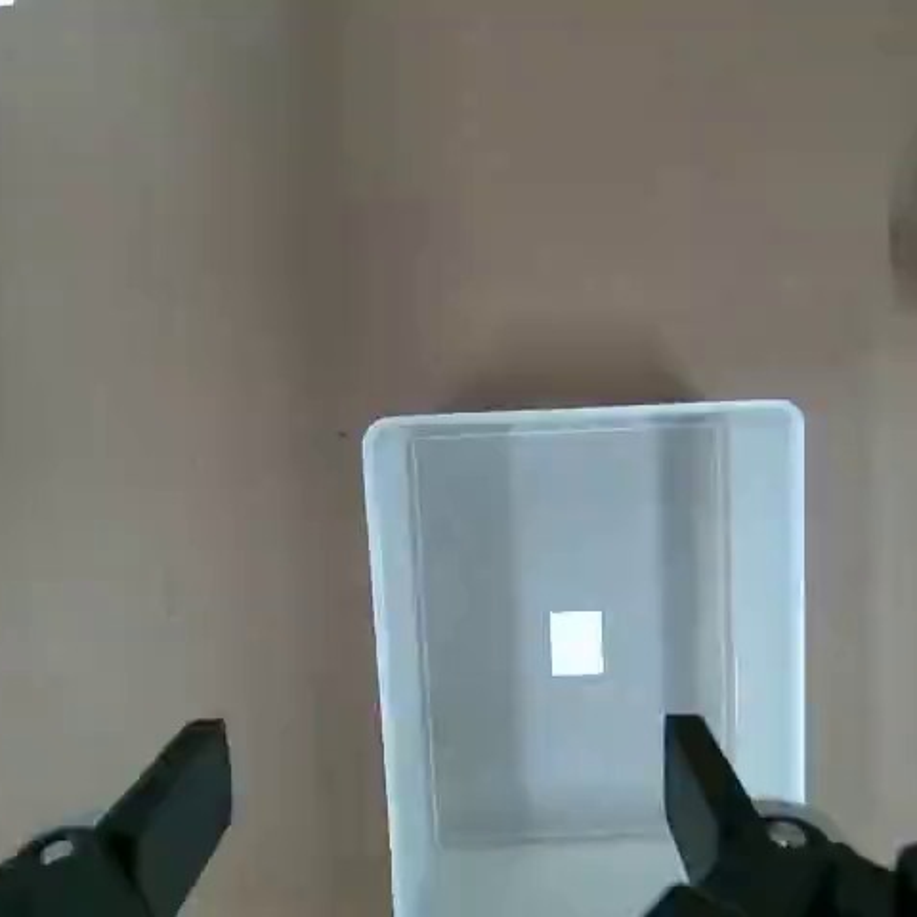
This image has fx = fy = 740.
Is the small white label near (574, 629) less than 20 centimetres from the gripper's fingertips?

No.

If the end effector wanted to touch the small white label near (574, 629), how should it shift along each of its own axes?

6.3 centimetres right, 10.2 centimetres down and 34.5 centimetres forward.

